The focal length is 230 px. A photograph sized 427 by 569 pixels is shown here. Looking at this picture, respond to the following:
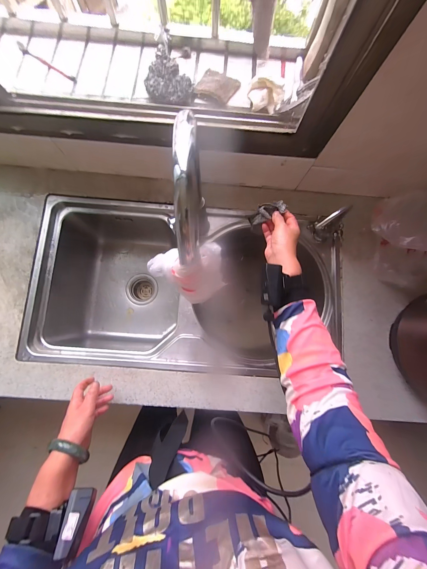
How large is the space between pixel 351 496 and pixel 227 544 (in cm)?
11.7

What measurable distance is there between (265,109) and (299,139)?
5.08 inches

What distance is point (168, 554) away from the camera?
19.8cm

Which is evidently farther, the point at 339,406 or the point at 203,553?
the point at 339,406

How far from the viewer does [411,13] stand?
0.270m

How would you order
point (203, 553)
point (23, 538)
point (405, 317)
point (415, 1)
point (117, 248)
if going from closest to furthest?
point (203, 553), point (415, 1), point (23, 538), point (405, 317), point (117, 248)

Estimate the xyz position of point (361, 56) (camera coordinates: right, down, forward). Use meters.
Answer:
(0.205, -0.315, 0.313)

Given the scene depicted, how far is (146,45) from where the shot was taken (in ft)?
1.808

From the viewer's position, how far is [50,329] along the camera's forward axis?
602 mm

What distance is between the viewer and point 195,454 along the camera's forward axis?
38.9 centimetres

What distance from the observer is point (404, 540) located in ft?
0.539

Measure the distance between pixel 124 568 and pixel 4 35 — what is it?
999 mm

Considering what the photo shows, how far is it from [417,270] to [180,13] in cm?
85.5

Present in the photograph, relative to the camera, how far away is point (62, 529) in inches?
11.82

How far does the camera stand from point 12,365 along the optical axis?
0.542 meters

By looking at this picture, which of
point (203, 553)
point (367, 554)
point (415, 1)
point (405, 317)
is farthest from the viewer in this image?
point (405, 317)

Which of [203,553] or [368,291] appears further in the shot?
[368,291]

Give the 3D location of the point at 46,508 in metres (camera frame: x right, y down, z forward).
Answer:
(-0.234, 0.314, 0.318)

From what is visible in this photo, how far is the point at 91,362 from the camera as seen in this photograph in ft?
1.808

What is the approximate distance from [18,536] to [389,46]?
0.809 meters

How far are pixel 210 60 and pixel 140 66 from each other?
0.167 meters

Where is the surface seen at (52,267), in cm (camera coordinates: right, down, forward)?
(-42.9, -4.4, 60.4)

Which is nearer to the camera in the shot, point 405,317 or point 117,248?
point 405,317
